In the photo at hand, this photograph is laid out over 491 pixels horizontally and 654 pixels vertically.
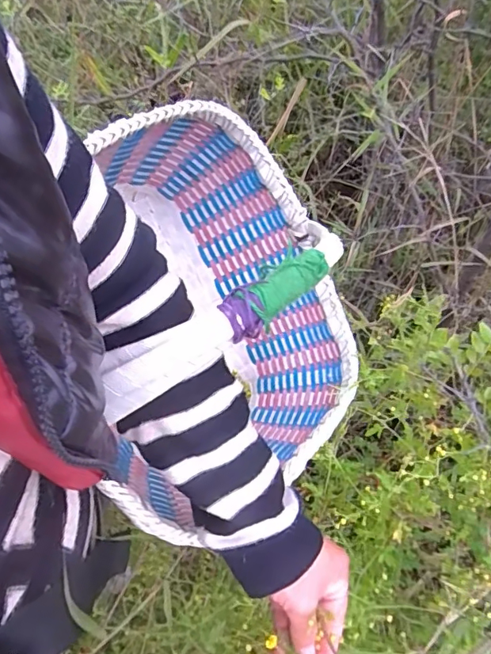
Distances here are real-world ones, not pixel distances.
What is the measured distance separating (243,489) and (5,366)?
0.222 metres

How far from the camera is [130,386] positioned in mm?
302

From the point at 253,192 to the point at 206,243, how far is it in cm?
9.1

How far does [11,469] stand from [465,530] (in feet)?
1.451

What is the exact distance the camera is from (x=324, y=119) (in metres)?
1.572

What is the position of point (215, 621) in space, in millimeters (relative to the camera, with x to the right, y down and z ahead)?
(-27, 268, 464)

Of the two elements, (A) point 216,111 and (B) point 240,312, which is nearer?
(B) point 240,312

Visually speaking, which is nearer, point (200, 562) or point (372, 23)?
point (200, 562)

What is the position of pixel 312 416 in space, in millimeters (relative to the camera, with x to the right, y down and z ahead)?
(68, 90, 496)

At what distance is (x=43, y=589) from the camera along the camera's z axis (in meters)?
0.285

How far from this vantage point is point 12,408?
0.153 m

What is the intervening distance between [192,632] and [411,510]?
0.231 m

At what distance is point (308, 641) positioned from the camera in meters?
0.358

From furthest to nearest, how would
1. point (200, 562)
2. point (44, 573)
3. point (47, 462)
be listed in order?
point (200, 562), point (44, 573), point (47, 462)

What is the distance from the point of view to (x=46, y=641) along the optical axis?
27.2 cm

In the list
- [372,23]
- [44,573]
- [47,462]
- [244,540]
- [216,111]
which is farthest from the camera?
[372,23]

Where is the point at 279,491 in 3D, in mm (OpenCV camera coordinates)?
(24, 114, 346)

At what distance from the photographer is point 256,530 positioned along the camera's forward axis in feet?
1.087

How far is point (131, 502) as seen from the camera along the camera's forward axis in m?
0.350

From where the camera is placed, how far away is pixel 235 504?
326 millimetres

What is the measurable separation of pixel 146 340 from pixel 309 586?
205mm

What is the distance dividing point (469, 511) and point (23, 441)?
0.458 m

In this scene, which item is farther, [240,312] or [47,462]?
[240,312]
